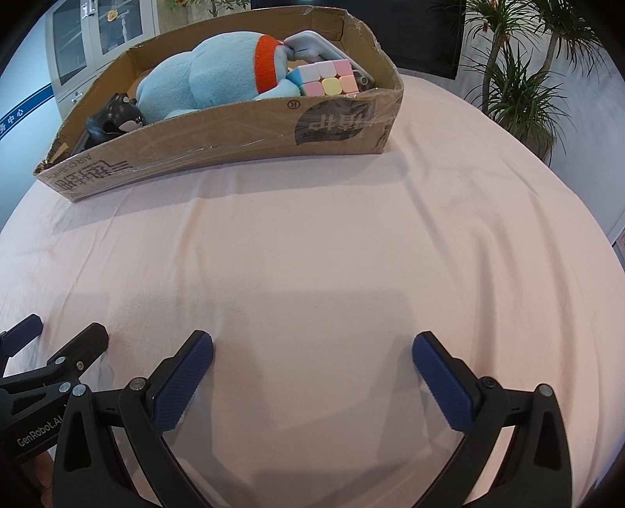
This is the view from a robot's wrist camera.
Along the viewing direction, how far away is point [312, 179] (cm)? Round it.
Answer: 20 centimeters
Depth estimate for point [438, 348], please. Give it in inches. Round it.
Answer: 3 inches
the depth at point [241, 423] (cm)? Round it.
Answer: 9 centimeters
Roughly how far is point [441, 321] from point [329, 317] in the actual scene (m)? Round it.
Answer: 0.07 meters
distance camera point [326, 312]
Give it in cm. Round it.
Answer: 13 centimeters
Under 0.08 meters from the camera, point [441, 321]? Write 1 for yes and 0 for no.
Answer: 0
